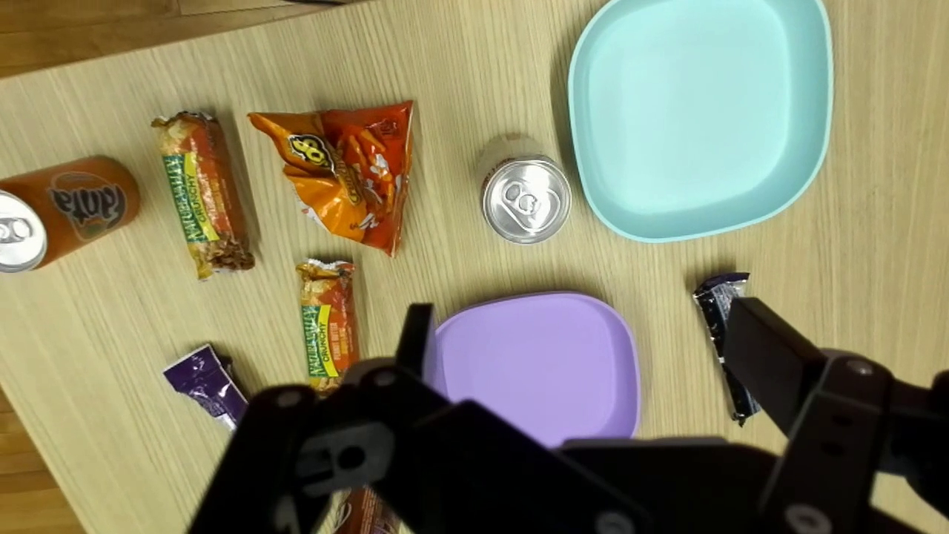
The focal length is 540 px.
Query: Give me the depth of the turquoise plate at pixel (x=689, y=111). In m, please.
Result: 0.416m
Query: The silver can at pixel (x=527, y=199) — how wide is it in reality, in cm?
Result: 5.4cm
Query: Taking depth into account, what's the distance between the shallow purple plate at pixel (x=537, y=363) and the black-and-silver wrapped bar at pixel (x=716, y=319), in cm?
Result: 15.7cm
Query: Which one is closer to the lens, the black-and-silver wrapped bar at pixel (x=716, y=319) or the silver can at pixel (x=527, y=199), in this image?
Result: The silver can
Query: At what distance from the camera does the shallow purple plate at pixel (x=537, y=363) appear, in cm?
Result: 48.6cm
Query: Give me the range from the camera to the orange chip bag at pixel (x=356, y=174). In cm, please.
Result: 37.1cm
